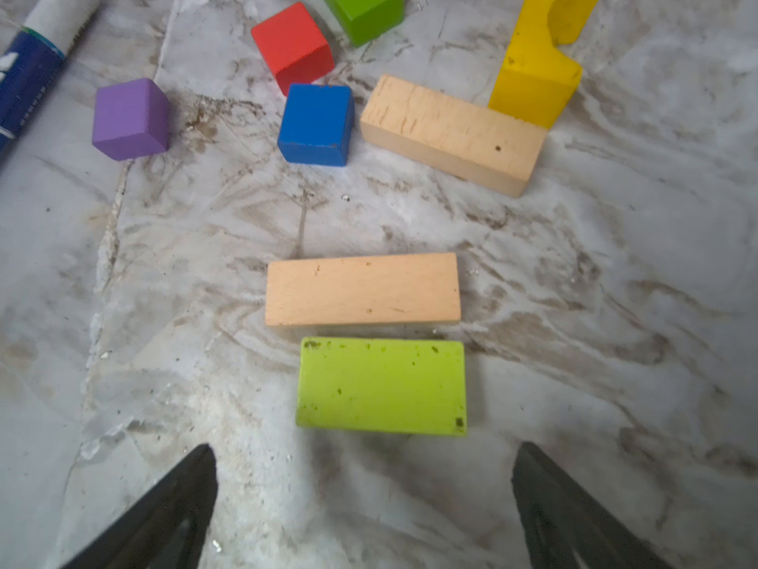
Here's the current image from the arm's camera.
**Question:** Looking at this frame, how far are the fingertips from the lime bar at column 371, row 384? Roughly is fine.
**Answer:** 0.03m.

